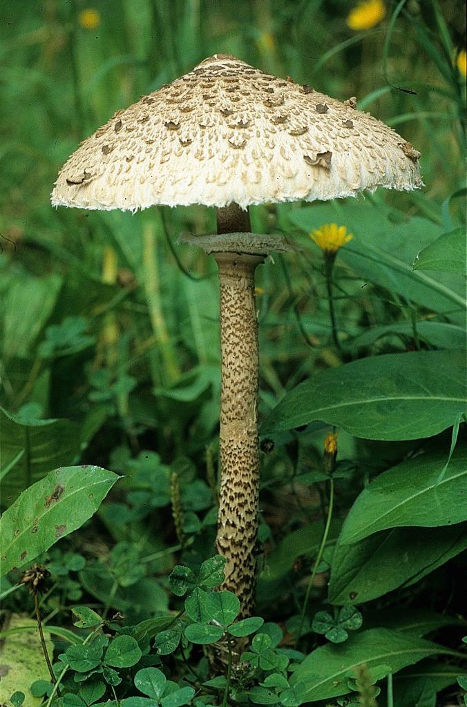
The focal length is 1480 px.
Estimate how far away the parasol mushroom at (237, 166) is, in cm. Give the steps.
Edge pixels: (403, 137), (222, 586)
Real size ~ 20.4 cm
Size in pixels = sqrt((403 - 222)**2 + (586 - 137)**2) = 484 px
Depth = focal length * real size / size in pixels = 1480 * 20.4 / 484 = 62.4 cm
